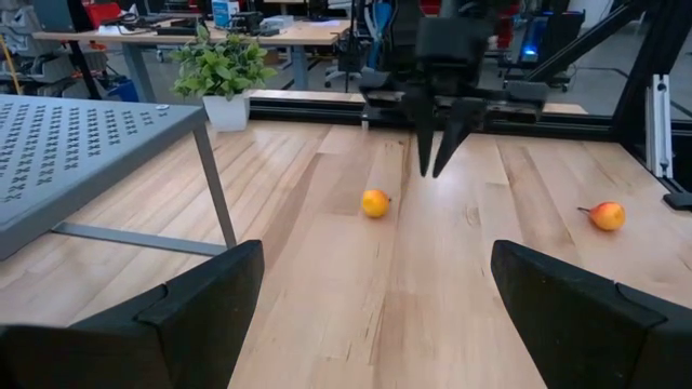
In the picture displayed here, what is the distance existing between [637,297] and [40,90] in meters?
3.320

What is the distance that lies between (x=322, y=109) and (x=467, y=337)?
0.503 m

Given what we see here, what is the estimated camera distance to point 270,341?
0.274m

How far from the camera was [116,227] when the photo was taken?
40.1cm

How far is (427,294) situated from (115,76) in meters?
3.608

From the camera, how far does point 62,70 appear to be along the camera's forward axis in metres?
2.447

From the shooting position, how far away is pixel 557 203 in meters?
0.426

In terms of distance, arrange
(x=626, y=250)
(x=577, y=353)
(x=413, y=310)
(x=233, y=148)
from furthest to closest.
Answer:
1. (x=233, y=148)
2. (x=626, y=250)
3. (x=413, y=310)
4. (x=577, y=353)

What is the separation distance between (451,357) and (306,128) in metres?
0.474

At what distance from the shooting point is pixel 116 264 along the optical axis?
34.9cm

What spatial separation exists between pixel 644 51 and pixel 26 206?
702 mm

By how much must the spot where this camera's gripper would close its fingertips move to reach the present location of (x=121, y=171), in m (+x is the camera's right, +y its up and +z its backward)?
(-0.145, 0.035, -0.097)

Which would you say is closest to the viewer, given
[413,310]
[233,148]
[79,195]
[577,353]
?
[577,353]

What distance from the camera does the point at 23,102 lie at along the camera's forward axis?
0.294 meters

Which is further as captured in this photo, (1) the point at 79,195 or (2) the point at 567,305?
(1) the point at 79,195

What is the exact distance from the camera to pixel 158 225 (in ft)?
1.324

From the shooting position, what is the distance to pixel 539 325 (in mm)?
85

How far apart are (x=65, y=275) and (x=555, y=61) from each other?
26.80 inches

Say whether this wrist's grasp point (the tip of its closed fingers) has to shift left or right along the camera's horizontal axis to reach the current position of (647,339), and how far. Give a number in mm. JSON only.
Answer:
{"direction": "right", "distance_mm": 40}

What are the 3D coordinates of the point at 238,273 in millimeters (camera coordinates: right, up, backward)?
(-27, -19, -87)

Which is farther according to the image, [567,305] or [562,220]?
[562,220]

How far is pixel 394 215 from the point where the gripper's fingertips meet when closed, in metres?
0.305

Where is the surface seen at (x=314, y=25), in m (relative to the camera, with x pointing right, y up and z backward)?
(-0.215, 1.069, -2.156)

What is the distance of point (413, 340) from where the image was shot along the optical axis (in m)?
0.273

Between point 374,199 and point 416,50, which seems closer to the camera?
point 416,50

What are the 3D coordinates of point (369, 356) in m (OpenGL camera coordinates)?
(0.015, -0.119, -0.263)

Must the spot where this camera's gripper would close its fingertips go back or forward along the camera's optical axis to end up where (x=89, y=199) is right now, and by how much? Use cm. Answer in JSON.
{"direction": "forward", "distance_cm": 7.7}
